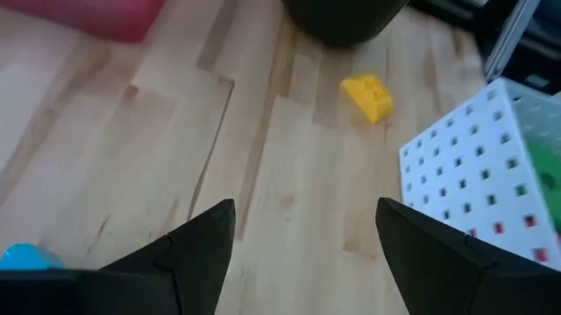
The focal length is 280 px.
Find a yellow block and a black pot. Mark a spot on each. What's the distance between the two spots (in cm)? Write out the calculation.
Yellow block: at (363, 87), depth ≈ 32.1 cm
Black pot: at (344, 22), depth ≈ 31.5 cm
Offset in the image plane ≈ 7.5 cm
Depth offset = 32.1 - 31.5 = 0.6 cm
Distance = √(offset in the image plane² + depth offset²) = √(7.5² + 0.6²) = 7.5 cm
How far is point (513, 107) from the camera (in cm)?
23.3
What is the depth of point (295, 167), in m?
0.268
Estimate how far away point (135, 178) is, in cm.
21.9
